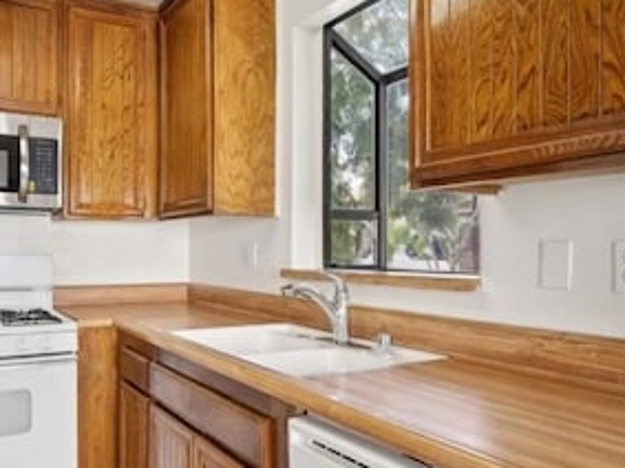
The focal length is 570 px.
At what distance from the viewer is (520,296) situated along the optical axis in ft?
4.85

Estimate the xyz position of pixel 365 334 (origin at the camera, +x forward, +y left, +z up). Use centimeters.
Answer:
(187, -15, -32)

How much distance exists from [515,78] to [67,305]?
7.65 feet

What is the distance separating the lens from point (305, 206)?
2.30 metres

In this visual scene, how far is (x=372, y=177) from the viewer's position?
2213 millimetres

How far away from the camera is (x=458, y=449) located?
0.88 meters

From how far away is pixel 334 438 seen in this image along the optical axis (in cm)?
110

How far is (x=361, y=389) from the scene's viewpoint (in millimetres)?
1206

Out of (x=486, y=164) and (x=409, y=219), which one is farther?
(x=409, y=219)

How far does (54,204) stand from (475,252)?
1.77m

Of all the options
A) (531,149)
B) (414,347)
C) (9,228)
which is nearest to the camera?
(531,149)

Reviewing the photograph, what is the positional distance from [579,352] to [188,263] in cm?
215

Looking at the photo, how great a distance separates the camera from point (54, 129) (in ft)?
7.92

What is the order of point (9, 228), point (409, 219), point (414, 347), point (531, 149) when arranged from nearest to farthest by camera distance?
point (531, 149) < point (414, 347) < point (409, 219) < point (9, 228)

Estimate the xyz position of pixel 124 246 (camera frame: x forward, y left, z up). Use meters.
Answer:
(2.91, 1.01, -0.07)

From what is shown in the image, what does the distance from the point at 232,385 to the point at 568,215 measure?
882 millimetres

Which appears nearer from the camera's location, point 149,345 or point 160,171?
point 149,345

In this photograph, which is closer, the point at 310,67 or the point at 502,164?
the point at 502,164

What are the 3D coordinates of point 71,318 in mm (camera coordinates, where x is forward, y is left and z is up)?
(2258, 1024, -361)

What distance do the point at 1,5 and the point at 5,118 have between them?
1.68ft

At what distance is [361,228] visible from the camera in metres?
2.23

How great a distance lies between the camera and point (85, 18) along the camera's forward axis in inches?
101

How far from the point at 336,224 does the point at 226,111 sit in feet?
2.05
